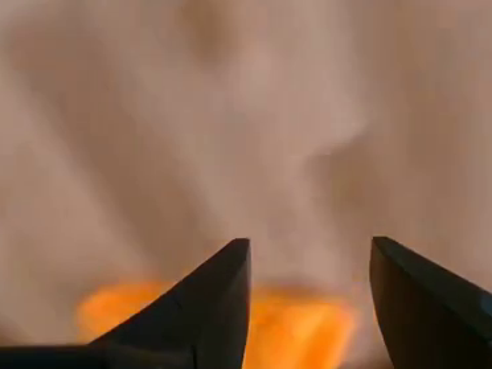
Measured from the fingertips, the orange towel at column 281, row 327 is 16 centimeters away.
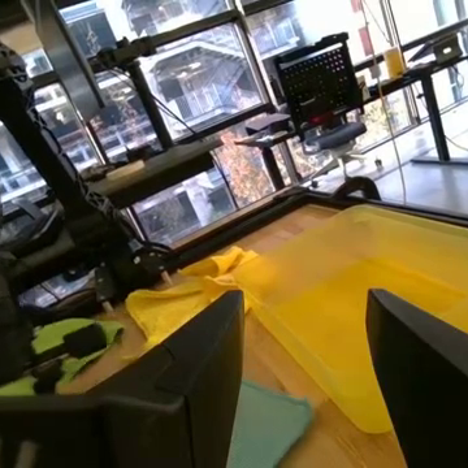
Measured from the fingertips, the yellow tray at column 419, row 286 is 36 centimeters away.
